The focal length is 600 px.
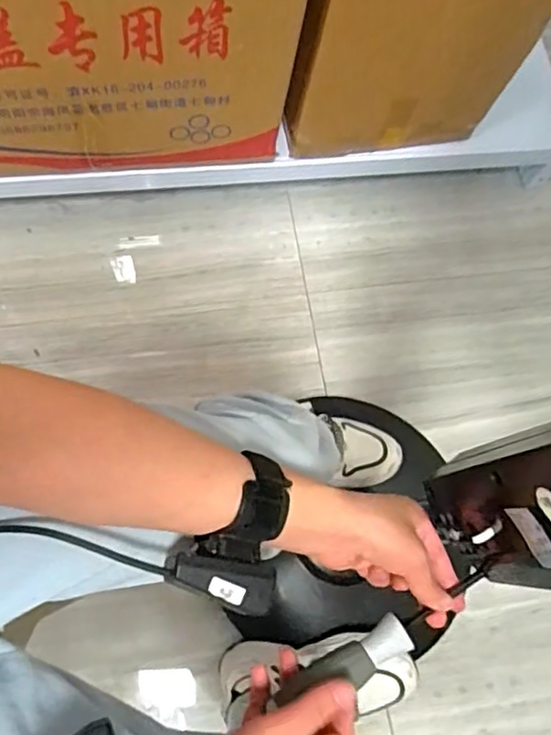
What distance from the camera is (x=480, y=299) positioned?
1144mm

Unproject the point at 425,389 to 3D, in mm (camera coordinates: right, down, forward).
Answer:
(248, 32, 1080)

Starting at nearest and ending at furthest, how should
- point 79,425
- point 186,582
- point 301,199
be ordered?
1. point 79,425
2. point 186,582
3. point 301,199

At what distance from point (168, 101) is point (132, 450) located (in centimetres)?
63.7

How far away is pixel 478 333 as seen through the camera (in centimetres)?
111.9

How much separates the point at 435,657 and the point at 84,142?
95.0 centimetres

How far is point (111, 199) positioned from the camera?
1077 mm

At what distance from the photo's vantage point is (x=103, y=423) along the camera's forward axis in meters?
0.34

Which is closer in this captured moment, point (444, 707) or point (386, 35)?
point (386, 35)

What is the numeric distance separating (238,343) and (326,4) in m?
0.54

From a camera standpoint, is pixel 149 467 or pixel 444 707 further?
pixel 444 707

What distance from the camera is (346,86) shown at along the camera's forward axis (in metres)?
0.86

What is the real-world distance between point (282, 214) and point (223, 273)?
164 mm

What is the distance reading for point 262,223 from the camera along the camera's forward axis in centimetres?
111.9

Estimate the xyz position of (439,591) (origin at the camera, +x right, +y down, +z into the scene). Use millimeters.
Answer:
(115, 161, 469)

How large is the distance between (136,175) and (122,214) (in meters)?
0.14

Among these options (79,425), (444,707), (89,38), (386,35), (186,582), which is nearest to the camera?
(79,425)

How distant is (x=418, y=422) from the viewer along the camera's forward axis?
106.4 cm

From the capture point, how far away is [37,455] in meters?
0.31

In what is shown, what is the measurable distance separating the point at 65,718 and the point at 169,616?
49.5 cm

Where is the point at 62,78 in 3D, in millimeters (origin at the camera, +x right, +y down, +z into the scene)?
(-280, -378, 729)

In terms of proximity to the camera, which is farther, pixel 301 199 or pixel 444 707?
pixel 301 199

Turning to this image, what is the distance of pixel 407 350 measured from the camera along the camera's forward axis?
1.10 m
